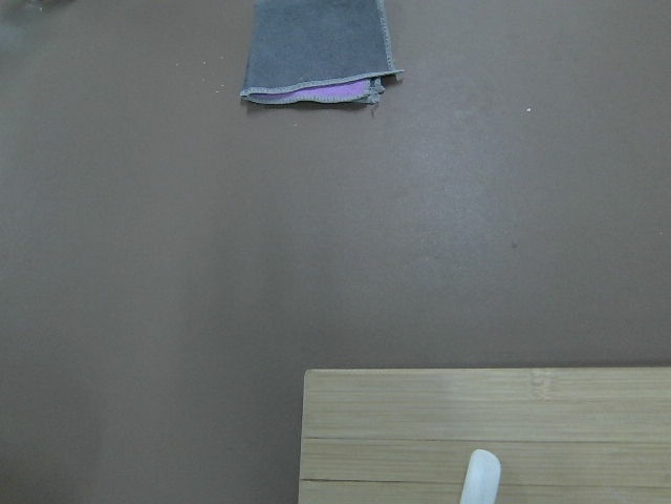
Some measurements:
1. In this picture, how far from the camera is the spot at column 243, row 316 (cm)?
about 34.6 cm
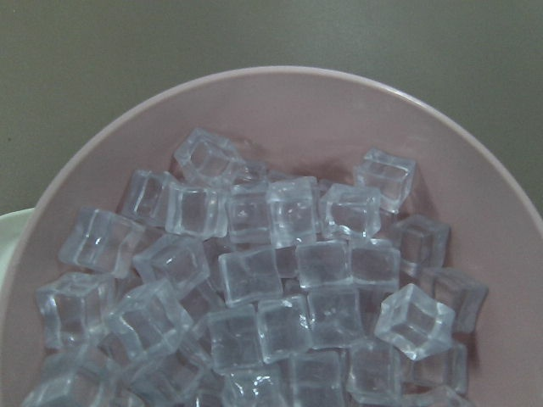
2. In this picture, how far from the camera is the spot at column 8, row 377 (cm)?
about 13.0 cm
